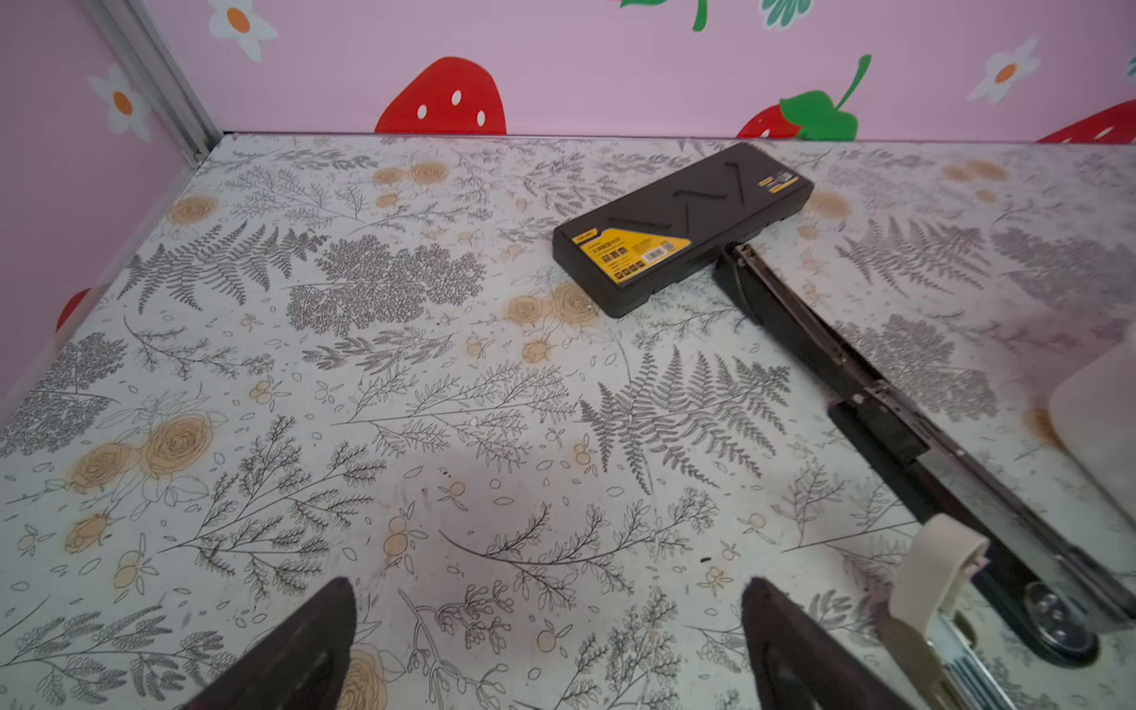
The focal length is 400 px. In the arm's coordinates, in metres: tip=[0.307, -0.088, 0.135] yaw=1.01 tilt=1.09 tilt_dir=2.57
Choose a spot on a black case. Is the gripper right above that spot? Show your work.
Black case: pixel (712, 205)
Where the gripper would land: (543, 643)
Gap right in the image ≈ 0.148 m
Gap up in the image ≈ 0.303 m
Image right, in the arm's axes = (cos(yaw), sin(yaw)) = (cos(1.01), sin(1.01)) = (0.532, 0.847)
Image up, in the arm's axes = (-sin(yaw), cos(yaw)) = (-0.847, 0.532)
Move = gap right * image right + gap up * image up = 0.148 * (0.532, 0.847) + 0.303 * (-0.847, 0.532) = (-0.178, 0.287) m
New position = tip + move = (0.307, -0.088) + (-0.178, 0.287) = (0.129, 0.199) m
Length of the move = sqrt((-0.178)^2 + 0.287^2) = 0.338 m
Lined up (within 0.02 m)? 0.338 >= 0.02, so no
